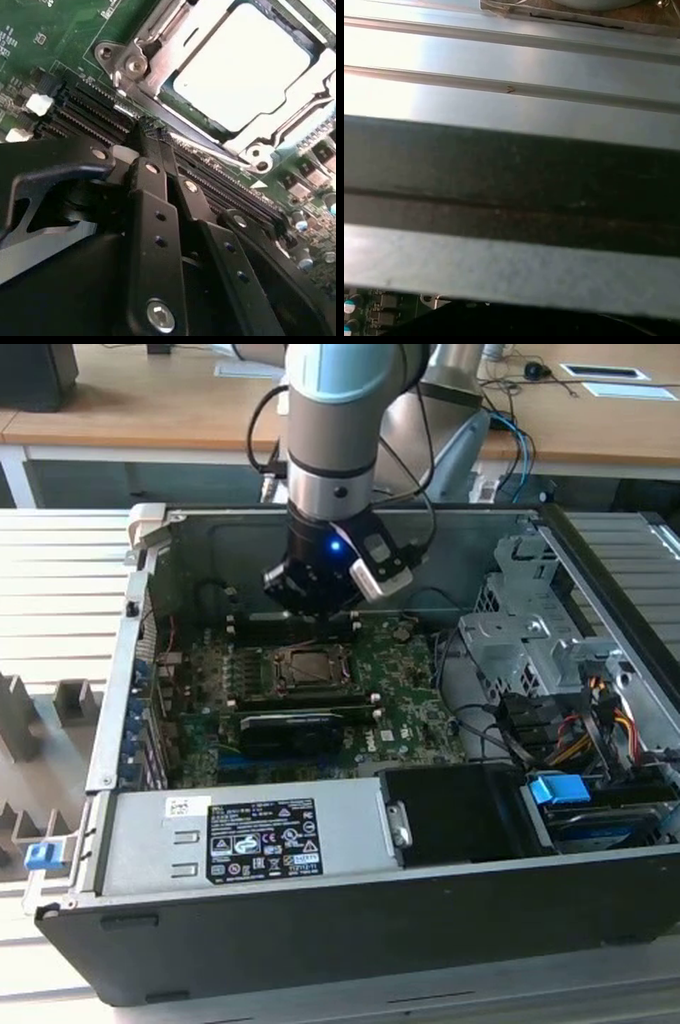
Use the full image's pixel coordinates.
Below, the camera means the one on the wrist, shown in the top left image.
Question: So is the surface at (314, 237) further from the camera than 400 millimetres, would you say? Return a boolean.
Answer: False

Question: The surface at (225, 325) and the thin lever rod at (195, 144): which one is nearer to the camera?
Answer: The surface at (225, 325).

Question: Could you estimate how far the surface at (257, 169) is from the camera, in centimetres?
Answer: Approx. 18.3 centimetres.

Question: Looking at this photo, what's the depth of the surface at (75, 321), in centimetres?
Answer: Approx. 6.1 centimetres.

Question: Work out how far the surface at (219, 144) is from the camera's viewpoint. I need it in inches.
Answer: Approx. 6.7 inches.

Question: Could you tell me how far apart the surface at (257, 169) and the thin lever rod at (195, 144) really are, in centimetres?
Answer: Approx. 3.5 centimetres.

